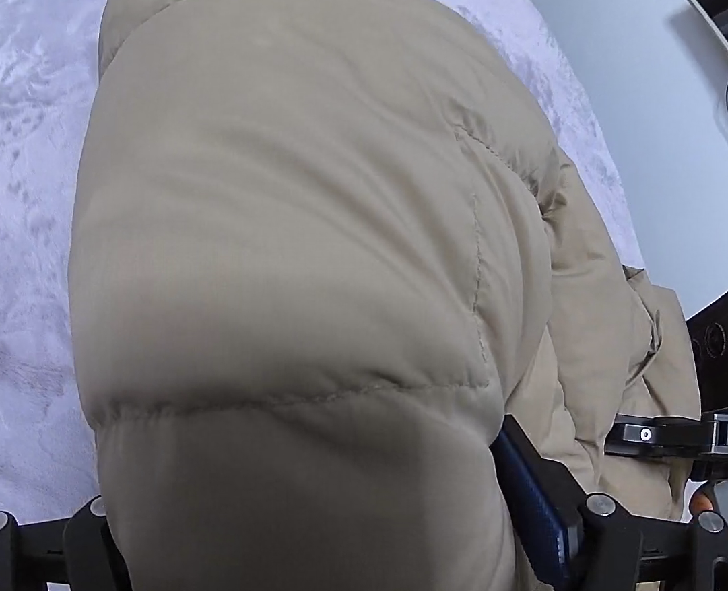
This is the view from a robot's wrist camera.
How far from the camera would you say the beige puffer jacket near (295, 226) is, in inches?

2.9 in.

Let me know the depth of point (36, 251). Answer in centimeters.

16.1 cm.

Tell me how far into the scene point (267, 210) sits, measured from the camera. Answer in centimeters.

7.3 cm.

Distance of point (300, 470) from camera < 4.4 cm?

No.

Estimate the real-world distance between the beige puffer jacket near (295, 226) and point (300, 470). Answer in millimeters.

43 mm.

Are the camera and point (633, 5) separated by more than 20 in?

Yes.

